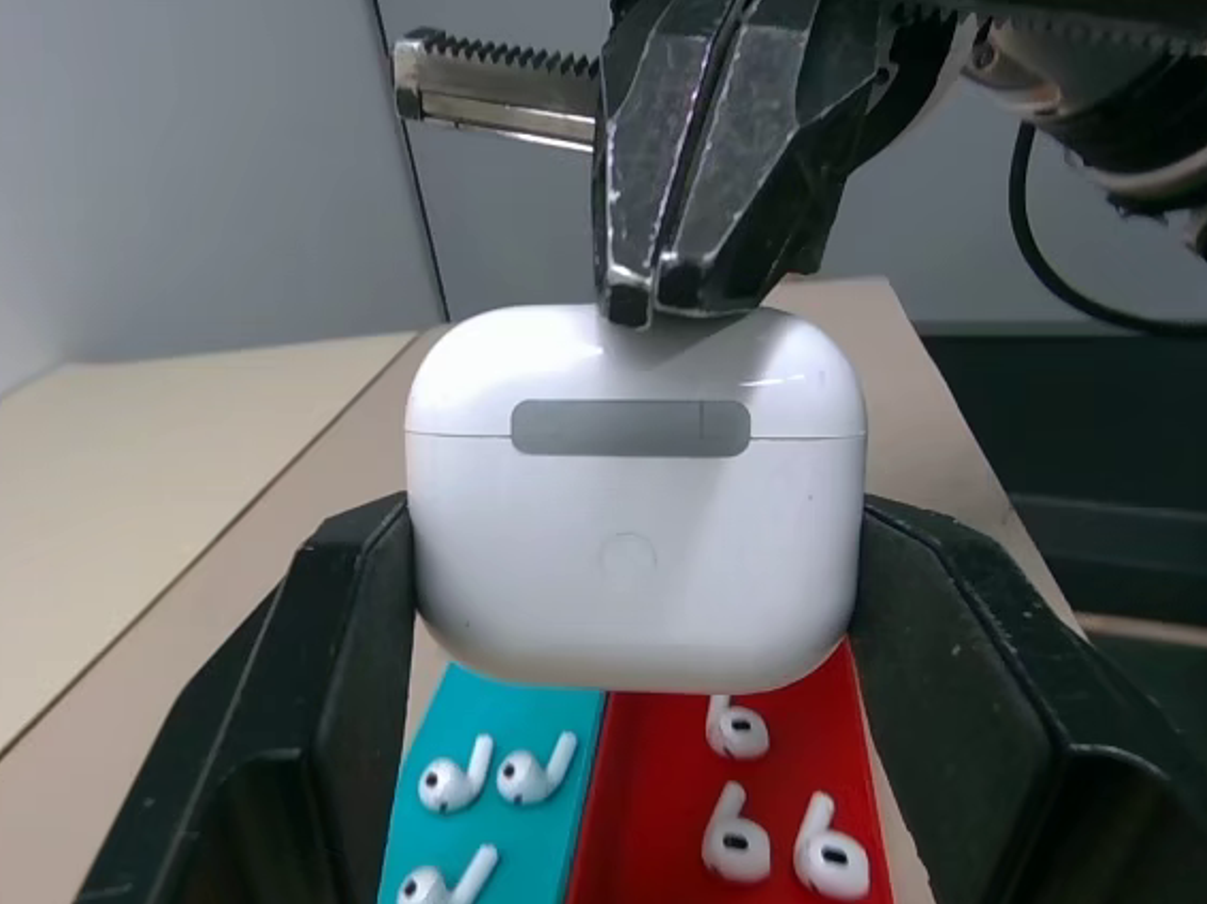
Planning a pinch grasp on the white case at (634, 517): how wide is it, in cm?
Around 5.0 cm across.
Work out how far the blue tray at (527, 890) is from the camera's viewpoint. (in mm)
Close to 219 mm.
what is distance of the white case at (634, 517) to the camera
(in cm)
I'd say 9.0 cm.
